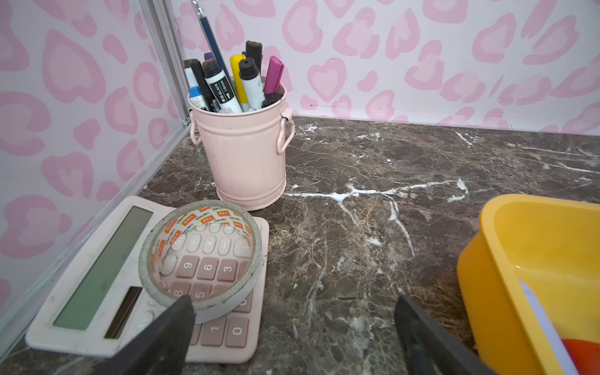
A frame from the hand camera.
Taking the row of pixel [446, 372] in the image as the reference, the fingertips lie above it.
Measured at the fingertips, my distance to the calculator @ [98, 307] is 15 cm.
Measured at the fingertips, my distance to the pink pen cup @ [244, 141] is 14 cm.
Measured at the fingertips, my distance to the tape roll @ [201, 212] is 14 cm.
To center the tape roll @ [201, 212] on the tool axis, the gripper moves 9 cm to the left and 2 cm down.
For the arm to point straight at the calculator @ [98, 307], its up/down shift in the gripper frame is 5 cm down.
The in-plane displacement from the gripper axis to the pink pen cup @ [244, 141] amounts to 4 cm to the left and 4 cm up.
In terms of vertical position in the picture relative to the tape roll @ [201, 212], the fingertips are further down.
